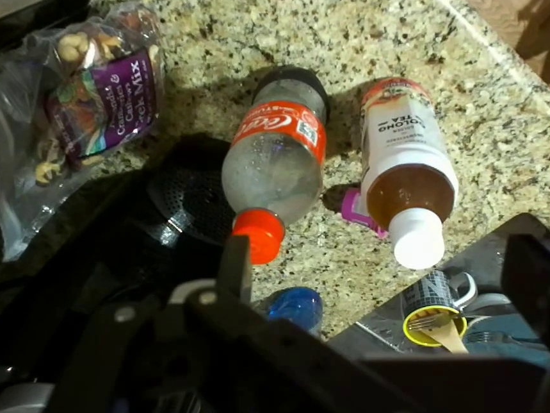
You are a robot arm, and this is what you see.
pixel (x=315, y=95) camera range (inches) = 16
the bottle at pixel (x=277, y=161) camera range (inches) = 12
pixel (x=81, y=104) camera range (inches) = 14
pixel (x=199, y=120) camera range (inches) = 19
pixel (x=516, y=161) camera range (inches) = 18
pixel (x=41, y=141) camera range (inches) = 14
